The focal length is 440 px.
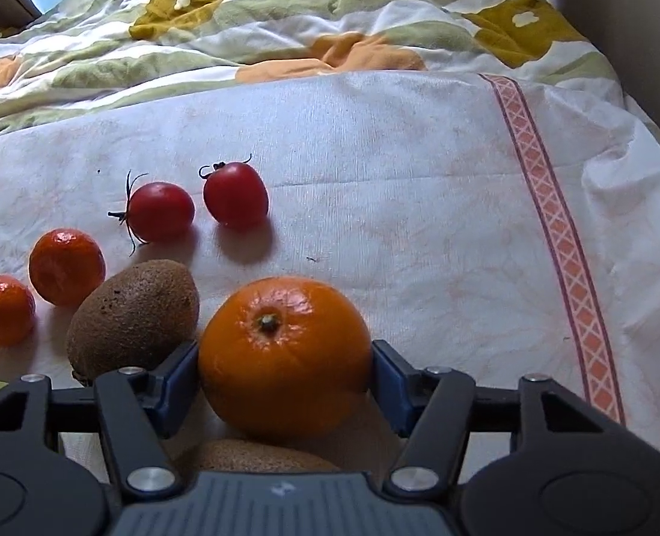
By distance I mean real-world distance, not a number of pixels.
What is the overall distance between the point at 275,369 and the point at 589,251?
15.8 cm

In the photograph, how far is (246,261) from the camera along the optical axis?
0.677ft

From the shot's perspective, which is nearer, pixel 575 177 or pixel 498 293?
pixel 498 293

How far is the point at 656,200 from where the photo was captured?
0.16 m

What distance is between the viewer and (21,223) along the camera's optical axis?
0.24 m

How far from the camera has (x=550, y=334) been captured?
16.8 centimetres

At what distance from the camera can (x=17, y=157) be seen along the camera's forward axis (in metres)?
0.29

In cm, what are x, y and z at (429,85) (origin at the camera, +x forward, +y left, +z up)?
(27.2, -6.7, 11.8)

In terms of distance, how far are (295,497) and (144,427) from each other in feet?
0.11

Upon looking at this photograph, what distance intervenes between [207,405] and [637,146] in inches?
9.41

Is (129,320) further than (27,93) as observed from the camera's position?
No

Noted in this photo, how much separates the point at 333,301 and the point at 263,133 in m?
0.17

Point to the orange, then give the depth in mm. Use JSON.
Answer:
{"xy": [284, 355], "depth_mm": 114}

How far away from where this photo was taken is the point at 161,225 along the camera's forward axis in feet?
0.68

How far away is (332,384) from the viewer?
11.7 centimetres

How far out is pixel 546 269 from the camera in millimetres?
186

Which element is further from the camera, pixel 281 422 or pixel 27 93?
pixel 27 93

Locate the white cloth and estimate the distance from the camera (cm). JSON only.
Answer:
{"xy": [395, 186], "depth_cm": 22.5}

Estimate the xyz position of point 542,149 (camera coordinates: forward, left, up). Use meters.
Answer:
(0.225, -0.120, 0.064)
